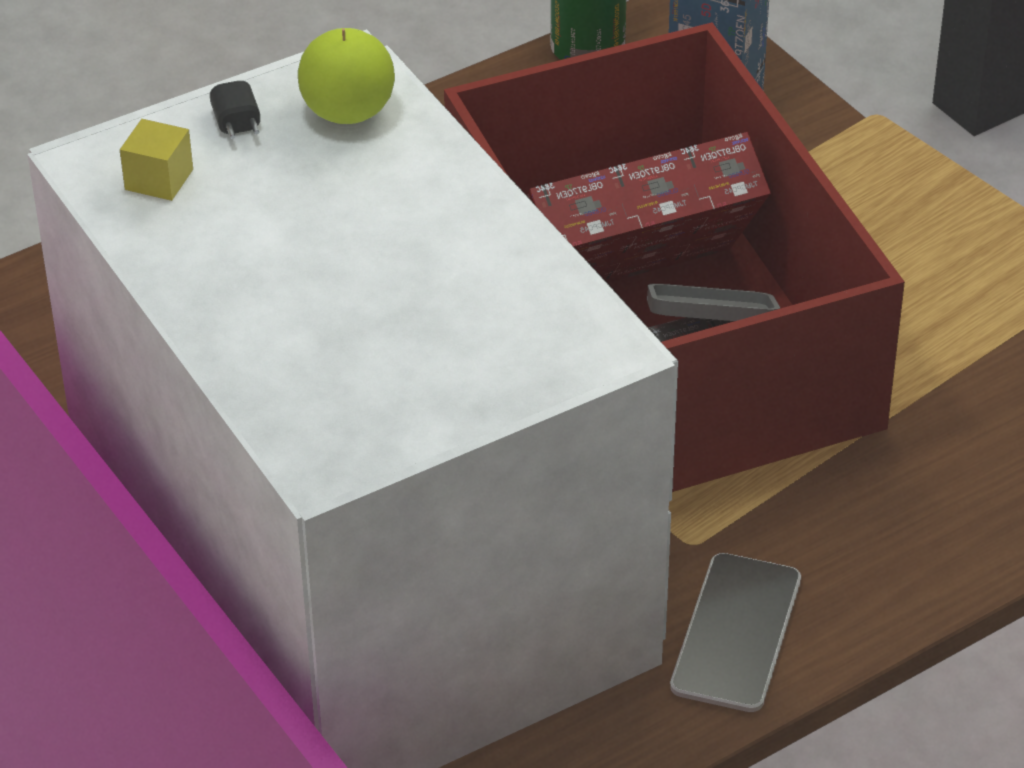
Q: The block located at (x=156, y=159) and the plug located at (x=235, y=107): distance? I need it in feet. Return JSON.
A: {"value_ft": 0.3}
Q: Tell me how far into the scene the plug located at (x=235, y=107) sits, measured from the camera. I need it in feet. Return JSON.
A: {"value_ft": 7.4}
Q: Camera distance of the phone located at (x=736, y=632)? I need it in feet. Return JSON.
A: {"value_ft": 7.6}
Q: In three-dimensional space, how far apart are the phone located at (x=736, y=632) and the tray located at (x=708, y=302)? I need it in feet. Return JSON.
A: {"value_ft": 1.0}
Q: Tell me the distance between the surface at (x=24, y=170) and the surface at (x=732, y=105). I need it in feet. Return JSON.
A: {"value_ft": 6.0}
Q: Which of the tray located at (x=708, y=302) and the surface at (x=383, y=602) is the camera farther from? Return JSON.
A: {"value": "tray located at (x=708, y=302)"}
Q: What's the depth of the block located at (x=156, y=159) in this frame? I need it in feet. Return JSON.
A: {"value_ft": 7.2}
